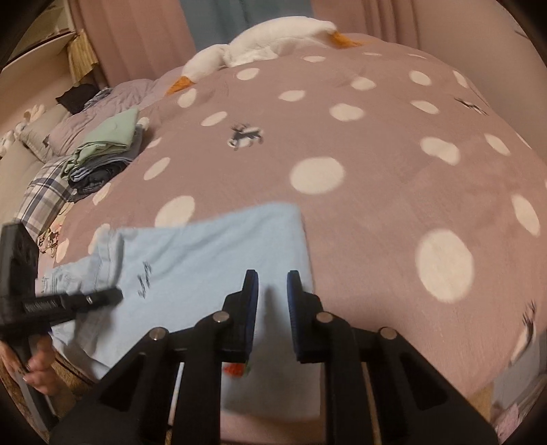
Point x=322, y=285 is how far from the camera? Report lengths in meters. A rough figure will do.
About 0.17 m from the camera.

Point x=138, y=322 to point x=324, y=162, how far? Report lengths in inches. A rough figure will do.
Approximately 12 in.

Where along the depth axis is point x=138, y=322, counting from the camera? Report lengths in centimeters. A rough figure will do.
Depth: 17 cm.

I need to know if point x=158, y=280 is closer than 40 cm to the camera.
yes

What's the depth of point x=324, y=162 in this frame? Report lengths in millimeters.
Roughly 264 mm from the viewpoint.

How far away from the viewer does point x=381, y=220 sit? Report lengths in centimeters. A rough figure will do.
The camera is 19 cm from point x=381, y=220.

